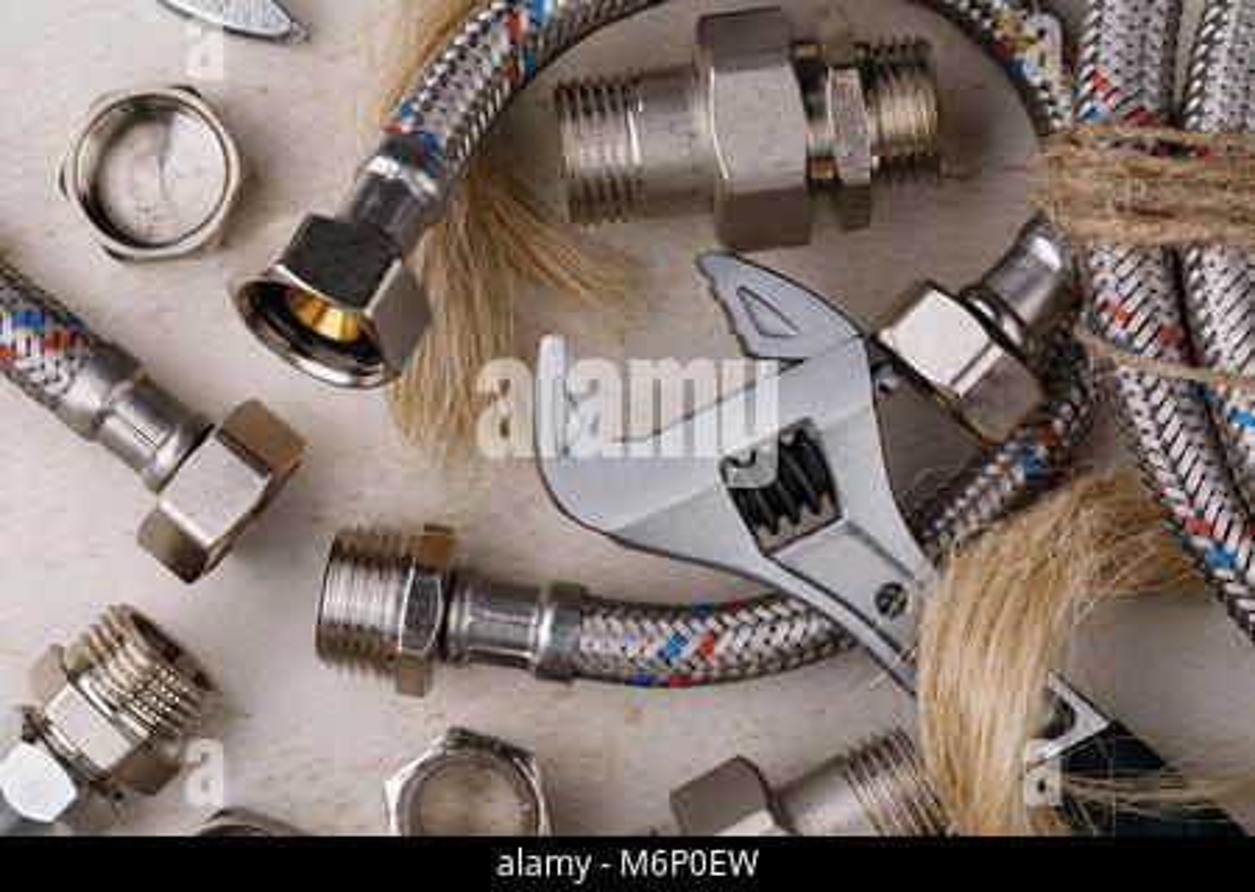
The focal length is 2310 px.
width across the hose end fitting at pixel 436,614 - 2.5 cm
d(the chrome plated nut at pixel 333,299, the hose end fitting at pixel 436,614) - 5.5 cm
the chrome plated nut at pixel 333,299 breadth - 2.6 cm
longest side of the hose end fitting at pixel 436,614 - 3.9 cm
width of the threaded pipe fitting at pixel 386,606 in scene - 2.1 cm
